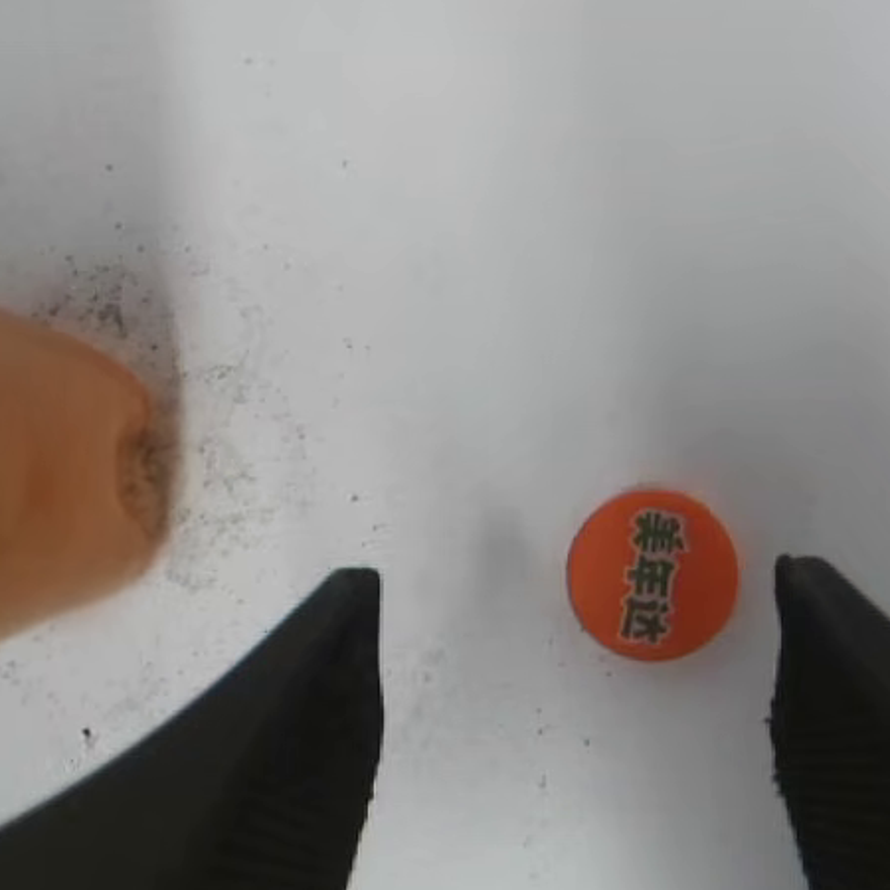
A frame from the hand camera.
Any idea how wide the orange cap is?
27 millimetres
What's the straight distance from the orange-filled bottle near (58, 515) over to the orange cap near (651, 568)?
92 millimetres
